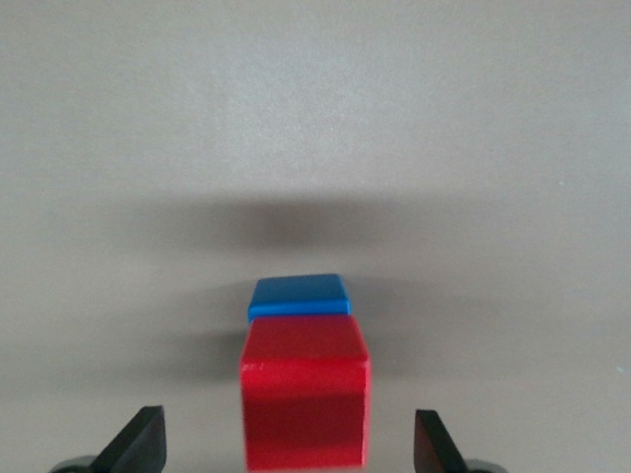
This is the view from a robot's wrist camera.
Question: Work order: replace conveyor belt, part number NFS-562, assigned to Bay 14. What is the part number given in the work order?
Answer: NFS-562

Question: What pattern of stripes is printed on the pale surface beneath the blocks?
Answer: The pale surface is plain and has no printed stripes, only soft shadows.

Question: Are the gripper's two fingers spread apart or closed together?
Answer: Spread apart

Question: What planar move lines the claw up with the blue block at pixel (299, 296), no forward motion?
Answer: 0.0 inches right and 1.5 inches up.

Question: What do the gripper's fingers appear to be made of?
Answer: They appear to be made of dark plastic or rubber.

